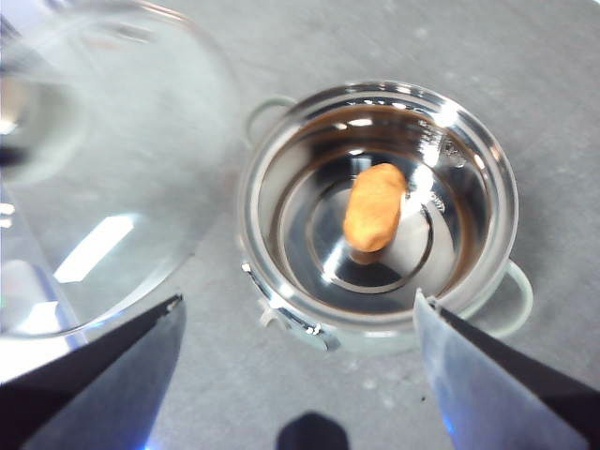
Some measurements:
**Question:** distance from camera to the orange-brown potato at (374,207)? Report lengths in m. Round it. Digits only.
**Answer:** 0.39

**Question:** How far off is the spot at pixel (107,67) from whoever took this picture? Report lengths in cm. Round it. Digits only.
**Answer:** 63

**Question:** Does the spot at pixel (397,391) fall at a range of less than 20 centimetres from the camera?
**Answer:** no

